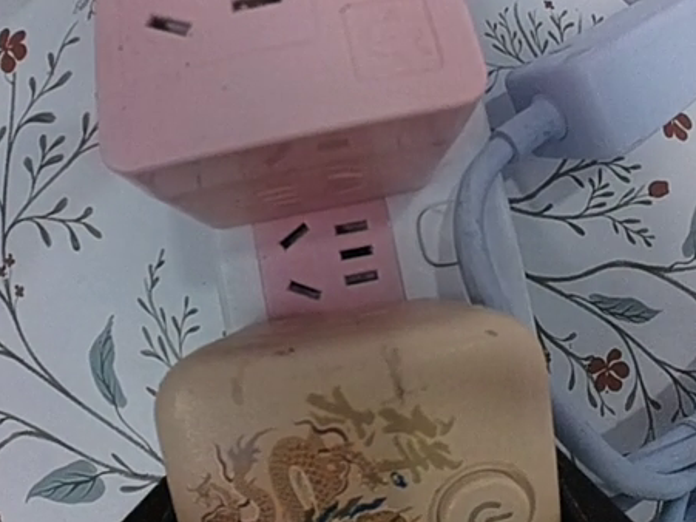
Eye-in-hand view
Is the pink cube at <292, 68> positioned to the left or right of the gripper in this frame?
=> left
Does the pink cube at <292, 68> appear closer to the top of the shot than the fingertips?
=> yes
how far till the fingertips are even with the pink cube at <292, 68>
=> 1.2 centimetres
